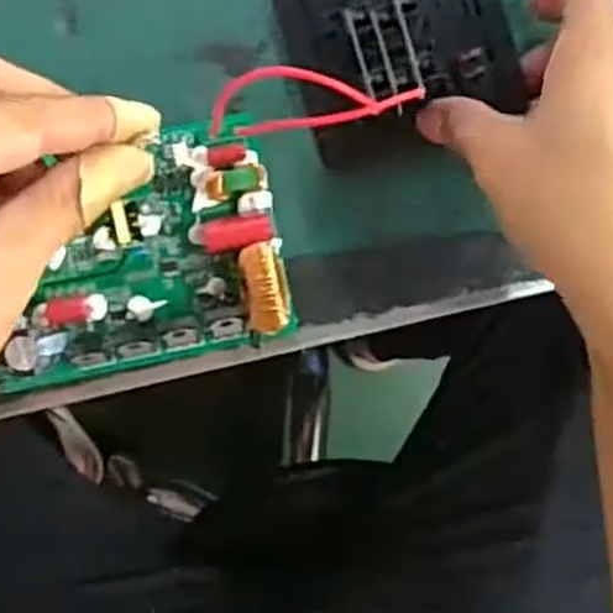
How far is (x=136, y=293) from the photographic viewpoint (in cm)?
37.2

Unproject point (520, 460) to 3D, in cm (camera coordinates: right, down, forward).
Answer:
(13.3, 9.7, 54.3)

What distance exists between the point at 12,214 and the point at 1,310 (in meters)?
0.03

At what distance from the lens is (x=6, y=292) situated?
9.74 inches

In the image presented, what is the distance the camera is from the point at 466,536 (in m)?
0.52

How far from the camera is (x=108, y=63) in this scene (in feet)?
1.22

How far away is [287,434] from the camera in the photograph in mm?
1017

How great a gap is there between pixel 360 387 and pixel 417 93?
98.1cm

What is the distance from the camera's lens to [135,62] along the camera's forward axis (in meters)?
0.37

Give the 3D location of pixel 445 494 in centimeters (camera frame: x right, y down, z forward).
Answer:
(8.8, 12.1, 54.8)

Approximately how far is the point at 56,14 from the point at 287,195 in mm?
123

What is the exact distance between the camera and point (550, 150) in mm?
295

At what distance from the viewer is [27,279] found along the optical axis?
0.25m

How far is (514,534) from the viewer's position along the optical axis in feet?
1.68

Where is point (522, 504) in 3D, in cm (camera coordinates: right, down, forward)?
(13.2, 12.3, 53.1)

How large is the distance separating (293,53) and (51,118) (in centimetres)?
15.7
